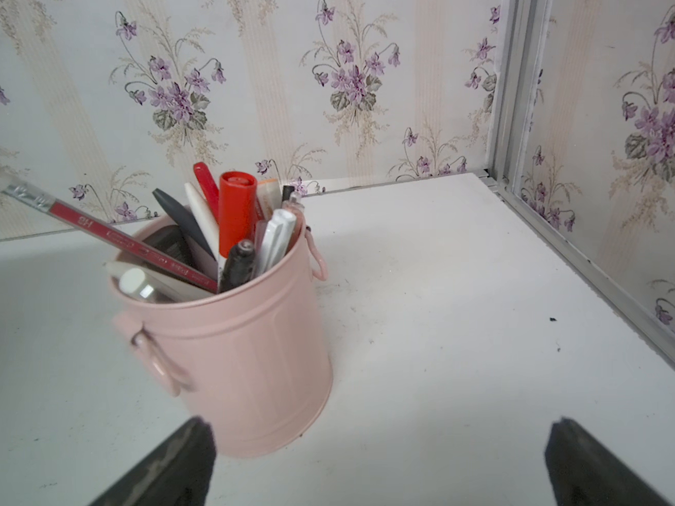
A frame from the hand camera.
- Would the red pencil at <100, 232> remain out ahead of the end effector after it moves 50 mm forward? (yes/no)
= yes
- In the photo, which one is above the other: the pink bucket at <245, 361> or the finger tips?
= the pink bucket at <245, 361>
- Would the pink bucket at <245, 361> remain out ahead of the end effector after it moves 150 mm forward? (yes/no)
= no
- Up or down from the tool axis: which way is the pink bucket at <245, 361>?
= down
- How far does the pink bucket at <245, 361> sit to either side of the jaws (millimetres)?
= 61 to the left
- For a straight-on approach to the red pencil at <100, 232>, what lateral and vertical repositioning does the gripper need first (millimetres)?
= 118 to the left, 24 up
